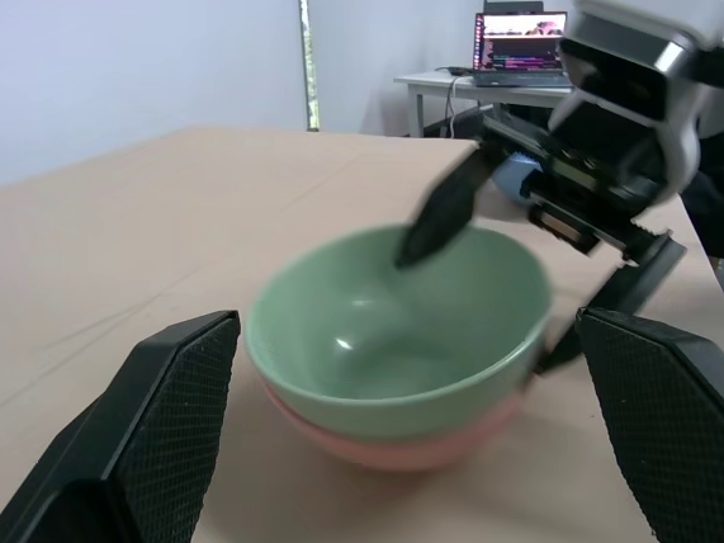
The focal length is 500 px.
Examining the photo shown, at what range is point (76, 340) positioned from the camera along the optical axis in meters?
0.33

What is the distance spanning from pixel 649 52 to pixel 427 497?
18.8 cm

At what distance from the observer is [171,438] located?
0.225 ft

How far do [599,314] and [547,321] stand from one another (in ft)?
0.31

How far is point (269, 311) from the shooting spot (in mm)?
242

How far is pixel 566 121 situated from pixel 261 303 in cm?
15.6

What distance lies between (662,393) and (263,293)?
19.4cm

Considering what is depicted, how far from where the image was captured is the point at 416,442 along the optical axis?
0.18 meters

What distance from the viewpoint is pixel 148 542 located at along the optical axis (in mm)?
61

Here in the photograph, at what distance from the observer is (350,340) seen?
0.28 m

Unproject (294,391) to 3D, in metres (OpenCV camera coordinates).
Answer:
(-0.025, 0.044, 0.184)

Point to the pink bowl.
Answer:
[401,448]

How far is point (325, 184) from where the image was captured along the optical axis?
2.019ft

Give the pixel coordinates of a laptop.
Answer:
(520, 39)

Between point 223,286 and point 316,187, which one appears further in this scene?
point 316,187

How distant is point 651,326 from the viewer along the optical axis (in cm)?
8.3

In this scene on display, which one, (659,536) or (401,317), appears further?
(401,317)

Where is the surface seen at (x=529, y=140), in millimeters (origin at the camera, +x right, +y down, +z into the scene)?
(72, -56, 215)

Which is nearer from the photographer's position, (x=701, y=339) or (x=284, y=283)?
(x=701, y=339)
